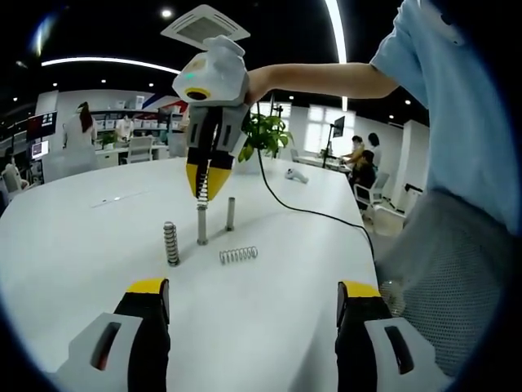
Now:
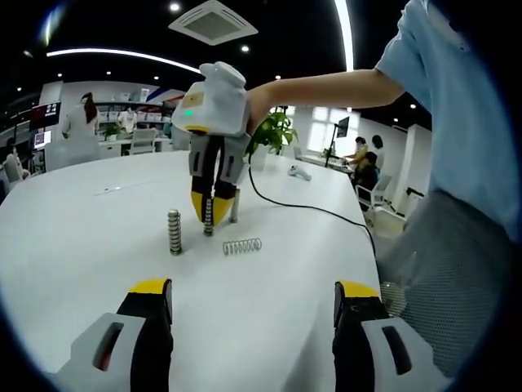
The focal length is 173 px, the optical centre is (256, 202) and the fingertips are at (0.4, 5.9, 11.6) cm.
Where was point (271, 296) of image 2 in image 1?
[269, 304]
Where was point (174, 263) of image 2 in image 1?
[172, 273]
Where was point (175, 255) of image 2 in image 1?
[173, 266]
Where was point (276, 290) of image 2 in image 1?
[274, 297]
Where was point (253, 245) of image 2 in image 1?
[249, 254]
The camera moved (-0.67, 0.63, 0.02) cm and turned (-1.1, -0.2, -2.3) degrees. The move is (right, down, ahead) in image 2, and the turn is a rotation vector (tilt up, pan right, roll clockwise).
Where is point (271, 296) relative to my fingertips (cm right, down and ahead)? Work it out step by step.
Match in image 1: (269, 304)
Lens distortion: too large to triangulate
Estimated depth ~ 16.0 cm
Right of the camera ~ 1.5 cm
Down from the camera ~ 9.7 cm
Offset = (right, down, depth) - fingertips = (1.5, 9.7, 16.0) - (0.4, 5.9, 11.6) = (1.1, 3.8, 4.4) cm
Would the fingertips close on that exact spot? no
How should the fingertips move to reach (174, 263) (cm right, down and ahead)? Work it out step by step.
Match in image 1: (172, 273)
Lens distortion: too large to triangulate
Estimated depth ~ 17.8 cm
Right of the camera ~ -9.6 cm
Down from the camera ~ 7.1 cm
Offset = (right, down, depth) - fingertips = (-9.6, 7.1, 17.8) - (0.4, 5.9, 11.6) = (-10.0, 1.2, 6.2) cm
Would the fingertips close on that exact spot? no
